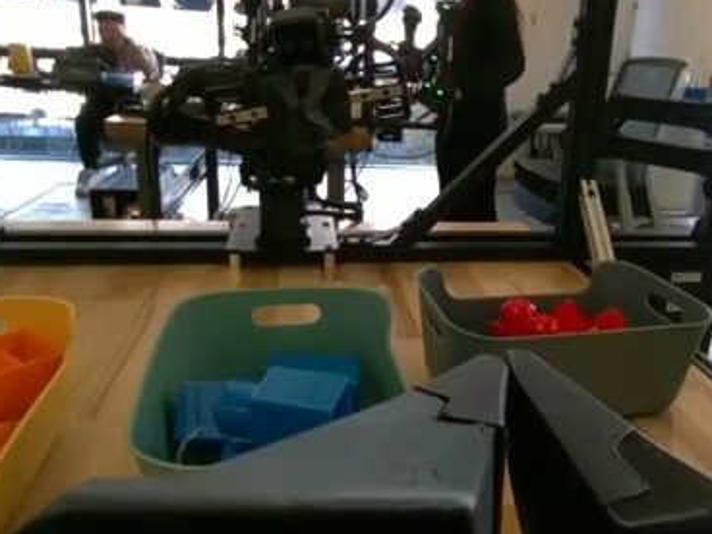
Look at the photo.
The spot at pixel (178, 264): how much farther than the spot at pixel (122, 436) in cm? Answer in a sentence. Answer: It's 32.2 cm farther away.
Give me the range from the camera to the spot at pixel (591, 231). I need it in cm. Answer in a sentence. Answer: That's 74.5 cm.
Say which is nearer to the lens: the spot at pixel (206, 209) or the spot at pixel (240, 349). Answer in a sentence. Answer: The spot at pixel (240, 349) is closer to the camera.
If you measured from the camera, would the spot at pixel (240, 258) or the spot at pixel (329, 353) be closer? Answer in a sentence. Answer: I'd say the spot at pixel (329, 353).
